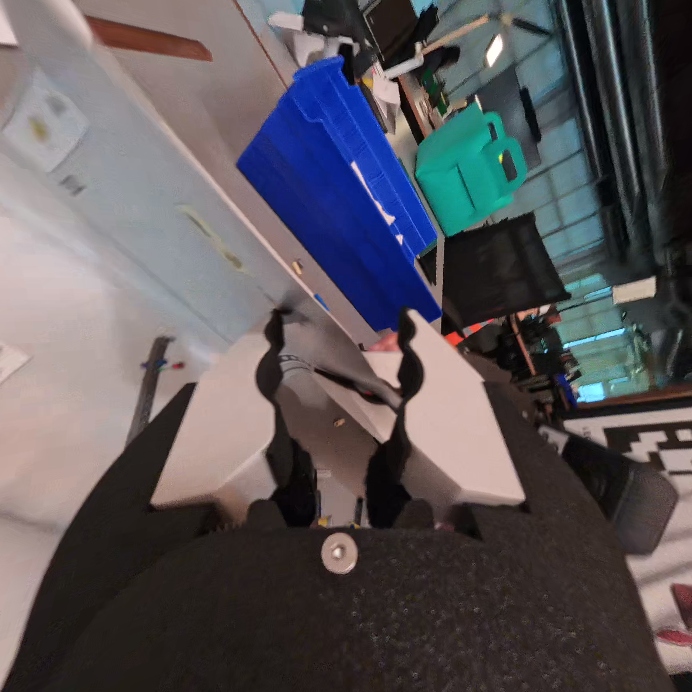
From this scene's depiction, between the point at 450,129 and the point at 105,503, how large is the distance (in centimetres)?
144.9

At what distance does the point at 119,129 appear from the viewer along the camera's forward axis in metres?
0.093

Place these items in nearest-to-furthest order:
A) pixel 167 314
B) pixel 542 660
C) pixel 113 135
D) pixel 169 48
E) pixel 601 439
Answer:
pixel 542 660
pixel 113 135
pixel 167 314
pixel 169 48
pixel 601 439

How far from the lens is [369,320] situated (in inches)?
16.52

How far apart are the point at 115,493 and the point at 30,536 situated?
99 mm

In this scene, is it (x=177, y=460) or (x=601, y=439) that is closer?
(x=177, y=460)

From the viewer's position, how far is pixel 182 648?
40 mm

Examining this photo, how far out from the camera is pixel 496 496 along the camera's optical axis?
0.204 ft

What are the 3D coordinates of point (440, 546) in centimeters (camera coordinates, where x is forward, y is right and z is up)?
(5.1, 1.6, -3.4)

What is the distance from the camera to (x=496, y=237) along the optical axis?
4.167 ft

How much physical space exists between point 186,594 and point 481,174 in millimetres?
1272

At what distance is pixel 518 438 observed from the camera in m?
0.075

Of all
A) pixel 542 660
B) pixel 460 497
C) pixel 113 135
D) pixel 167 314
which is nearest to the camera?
pixel 542 660

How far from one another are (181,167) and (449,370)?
108mm

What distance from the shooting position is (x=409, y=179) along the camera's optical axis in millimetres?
1025

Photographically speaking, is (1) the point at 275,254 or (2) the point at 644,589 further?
(2) the point at 644,589

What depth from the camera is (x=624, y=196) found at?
15.502 feet

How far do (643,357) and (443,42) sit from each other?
6277mm

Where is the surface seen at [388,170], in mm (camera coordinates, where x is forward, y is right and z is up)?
(454, 65, 269)

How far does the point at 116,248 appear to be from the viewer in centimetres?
17.9

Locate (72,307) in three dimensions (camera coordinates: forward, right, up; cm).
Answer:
(15.5, -14.3, 2.0)

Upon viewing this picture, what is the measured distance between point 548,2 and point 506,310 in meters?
7.036

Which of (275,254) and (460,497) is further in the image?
(275,254)
